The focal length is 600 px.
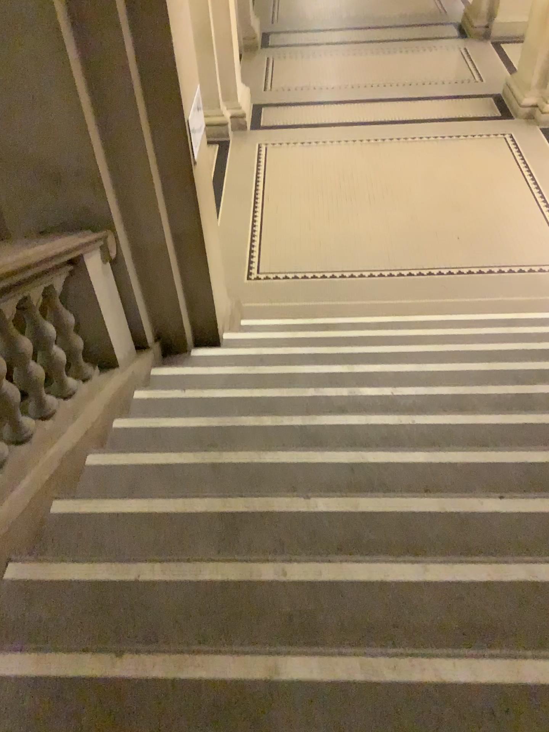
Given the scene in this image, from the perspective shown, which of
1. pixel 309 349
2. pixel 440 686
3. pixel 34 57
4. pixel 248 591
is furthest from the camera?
pixel 309 349

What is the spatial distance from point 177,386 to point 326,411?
0.84m

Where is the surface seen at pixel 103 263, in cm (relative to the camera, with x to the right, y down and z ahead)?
(-81, -46, 289)

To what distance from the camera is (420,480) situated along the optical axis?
87.8 inches

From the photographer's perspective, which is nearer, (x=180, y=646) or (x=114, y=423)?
(x=180, y=646)

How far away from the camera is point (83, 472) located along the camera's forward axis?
2.32 meters

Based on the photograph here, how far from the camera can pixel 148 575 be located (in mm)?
1782

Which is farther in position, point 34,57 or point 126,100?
point 126,100

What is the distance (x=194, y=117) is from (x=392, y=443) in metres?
2.02

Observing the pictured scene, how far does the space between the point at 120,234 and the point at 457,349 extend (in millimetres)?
2117

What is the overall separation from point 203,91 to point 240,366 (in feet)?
5.01

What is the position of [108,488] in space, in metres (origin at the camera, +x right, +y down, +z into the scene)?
(-0.61, 0.48, 2.22)

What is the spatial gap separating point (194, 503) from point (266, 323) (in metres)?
2.40

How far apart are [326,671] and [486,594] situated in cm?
55

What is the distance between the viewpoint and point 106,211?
288 centimetres

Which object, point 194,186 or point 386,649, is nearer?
point 386,649

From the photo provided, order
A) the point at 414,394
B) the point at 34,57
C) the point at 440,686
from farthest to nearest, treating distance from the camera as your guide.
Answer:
the point at 414,394
the point at 34,57
the point at 440,686

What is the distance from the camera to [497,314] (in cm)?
446

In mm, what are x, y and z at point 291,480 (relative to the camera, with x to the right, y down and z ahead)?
(69, 461, 2283)

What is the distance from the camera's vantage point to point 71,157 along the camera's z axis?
270 cm

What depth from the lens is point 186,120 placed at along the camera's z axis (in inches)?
122

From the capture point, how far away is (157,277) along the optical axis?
133 inches

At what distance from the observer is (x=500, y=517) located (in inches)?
78.2
